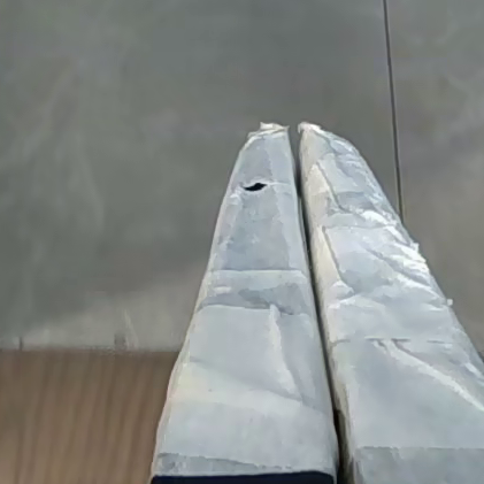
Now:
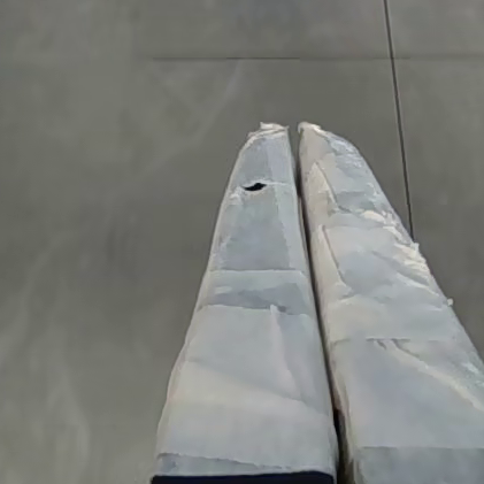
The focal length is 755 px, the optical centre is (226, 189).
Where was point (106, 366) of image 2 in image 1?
[121, 158]
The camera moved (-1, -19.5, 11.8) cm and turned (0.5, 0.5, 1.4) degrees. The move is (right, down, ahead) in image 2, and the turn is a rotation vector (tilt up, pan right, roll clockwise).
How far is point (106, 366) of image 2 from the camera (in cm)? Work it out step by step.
In image 1: (121, 158)
Lens distortion: small
With the camera's turn undone = (121, 158) rotated by (-0.5, -0.5, -1.4) degrees = (114, 167)
Disparity in y = 167 - 366 = -199 px
Pixels from centre = 167 - 189 = -22 px
Depth = (focal length * move down - pixels from centre * move ahead) / disparity = (755 * (-19.5) - (-22) * 11.8) / (-199) = (-14722.5 - (-259.6)) / (-199) = -14462.9 / (-199) = 72.7 cm
